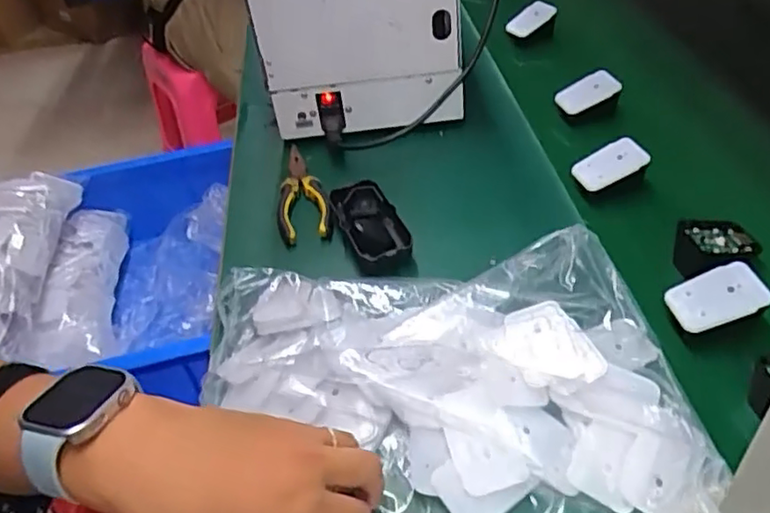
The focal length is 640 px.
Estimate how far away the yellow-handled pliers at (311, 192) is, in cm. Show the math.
Edges: (294, 144), (289, 247)
True size across the line of sight ≈ 10.7 cm
Apparent size = √((294 - 289)² + (247 - 144)²) = 103 px
Depth = focal length × true size / apparent size = 640 × 10.7 / 103 = 66.5 cm
